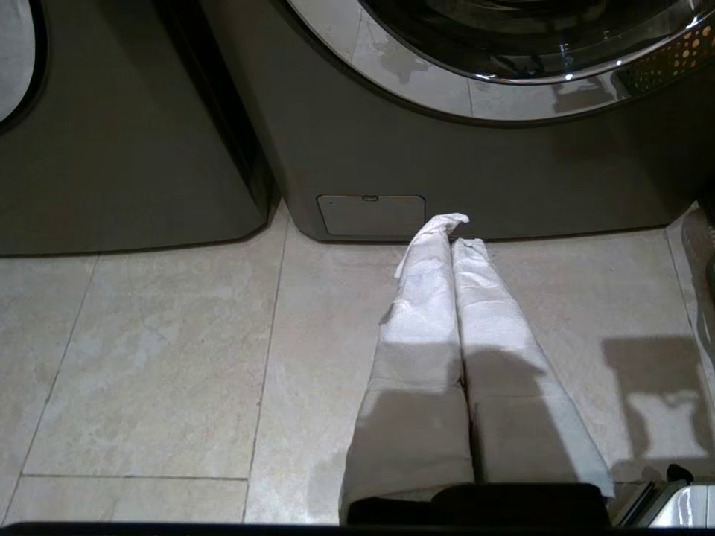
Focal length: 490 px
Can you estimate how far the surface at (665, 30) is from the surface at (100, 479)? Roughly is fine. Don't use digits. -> ninety centimetres
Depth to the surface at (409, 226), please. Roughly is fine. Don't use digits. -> seventy-seven centimetres
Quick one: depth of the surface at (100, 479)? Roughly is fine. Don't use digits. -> seventy-one centimetres
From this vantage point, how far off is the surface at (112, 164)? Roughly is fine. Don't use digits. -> sixty-seven centimetres
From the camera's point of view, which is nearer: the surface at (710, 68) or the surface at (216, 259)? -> the surface at (710, 68)
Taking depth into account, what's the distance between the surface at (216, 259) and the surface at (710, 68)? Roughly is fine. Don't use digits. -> seventy-six centimetres
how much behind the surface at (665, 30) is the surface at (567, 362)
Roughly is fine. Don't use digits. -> twenty-five centimetres
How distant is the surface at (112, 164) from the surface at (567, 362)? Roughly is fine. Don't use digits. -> seventy centimetres
